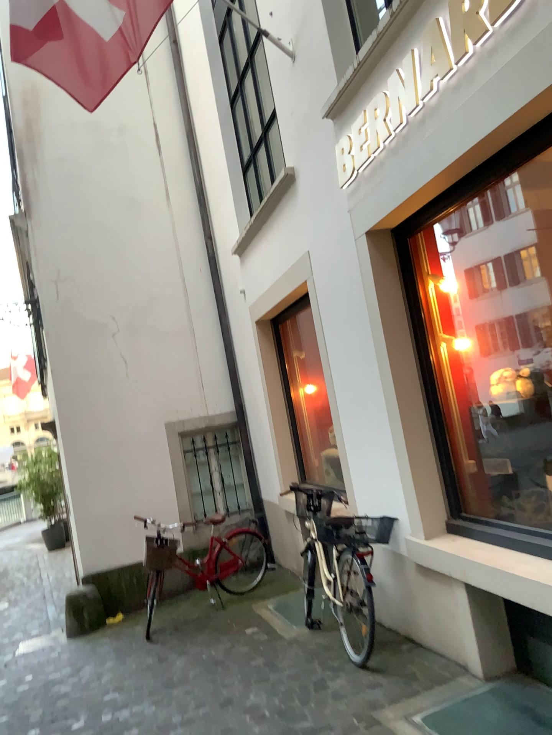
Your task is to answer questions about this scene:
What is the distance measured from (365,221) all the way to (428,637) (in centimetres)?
263

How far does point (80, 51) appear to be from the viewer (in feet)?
12.7

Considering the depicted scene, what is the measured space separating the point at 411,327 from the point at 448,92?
1.45m

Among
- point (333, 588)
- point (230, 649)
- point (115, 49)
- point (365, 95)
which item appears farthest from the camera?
point (230, 649)

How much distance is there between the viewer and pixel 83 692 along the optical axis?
460cm

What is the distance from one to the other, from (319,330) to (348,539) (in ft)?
5.52

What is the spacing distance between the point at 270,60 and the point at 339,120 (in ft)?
4.34

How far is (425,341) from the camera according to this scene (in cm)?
379

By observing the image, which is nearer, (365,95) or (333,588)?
(365,95)

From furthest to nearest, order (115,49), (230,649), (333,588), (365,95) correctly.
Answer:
(230,649) → (333,588) → (115,49) → (365,95)

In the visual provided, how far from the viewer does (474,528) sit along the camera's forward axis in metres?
3.50

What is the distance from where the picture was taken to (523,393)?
3779 mm

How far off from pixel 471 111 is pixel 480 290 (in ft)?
4.89

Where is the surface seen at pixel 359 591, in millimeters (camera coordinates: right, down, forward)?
(565, 1548, 4090)

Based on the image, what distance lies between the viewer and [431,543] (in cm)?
354

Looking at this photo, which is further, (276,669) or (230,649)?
(230,649)

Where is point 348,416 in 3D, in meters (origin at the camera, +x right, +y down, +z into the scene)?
(0.54, 0.42, 4.53)

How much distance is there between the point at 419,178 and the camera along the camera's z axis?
10.3 feet

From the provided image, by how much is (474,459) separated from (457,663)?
3.88ft

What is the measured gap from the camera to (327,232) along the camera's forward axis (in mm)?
4375

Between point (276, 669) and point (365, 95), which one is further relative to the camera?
point (276, 669)

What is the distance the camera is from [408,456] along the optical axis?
3.71 m

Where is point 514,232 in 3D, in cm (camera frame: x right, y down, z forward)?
(166, -88, 425)
